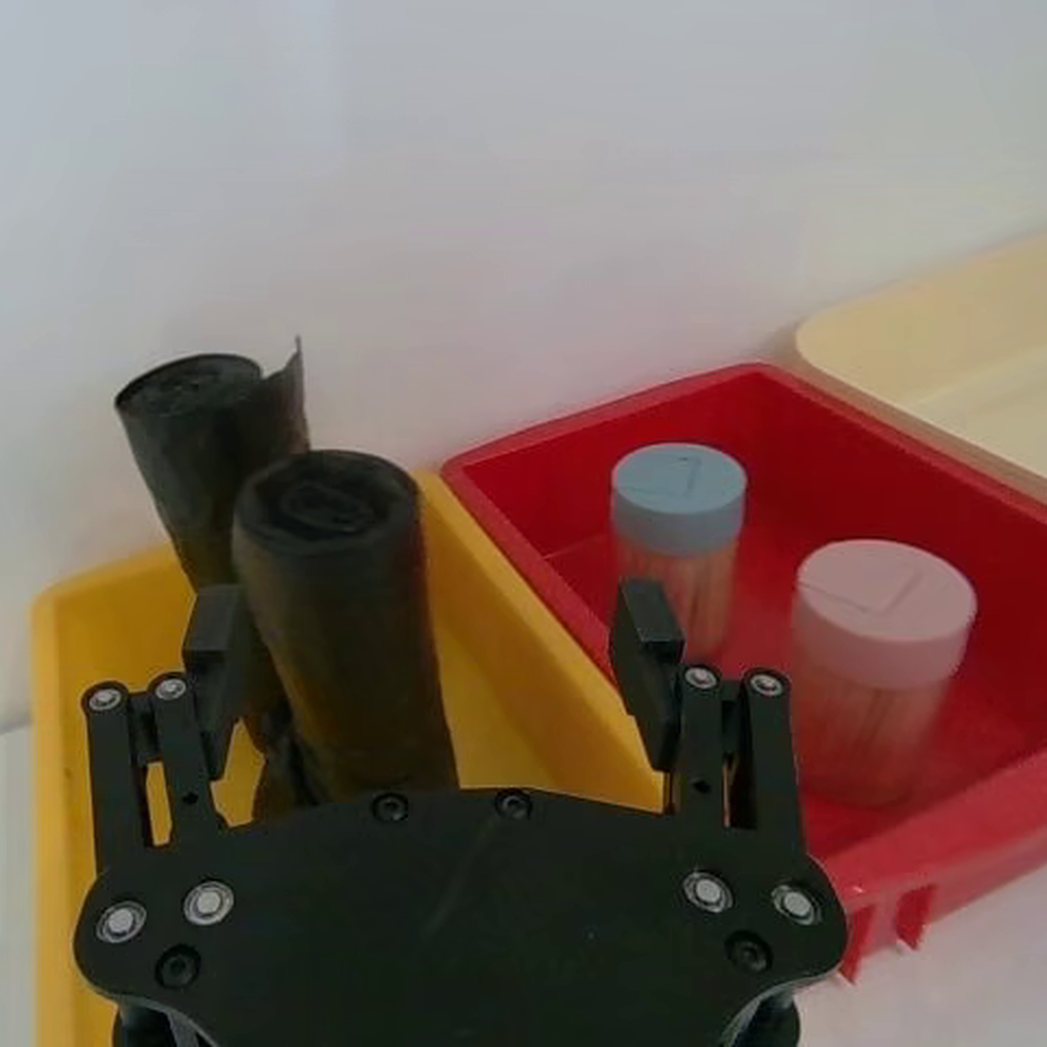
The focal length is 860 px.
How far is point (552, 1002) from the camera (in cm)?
8.9
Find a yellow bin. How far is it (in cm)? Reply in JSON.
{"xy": [542, 720], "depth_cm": 31.3}
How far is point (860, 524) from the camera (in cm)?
38.5
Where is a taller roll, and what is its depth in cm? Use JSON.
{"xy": [328, 528], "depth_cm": 19.9}
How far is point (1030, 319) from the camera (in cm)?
49.0
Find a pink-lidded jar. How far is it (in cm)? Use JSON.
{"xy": [884, 611], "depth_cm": 26.1}
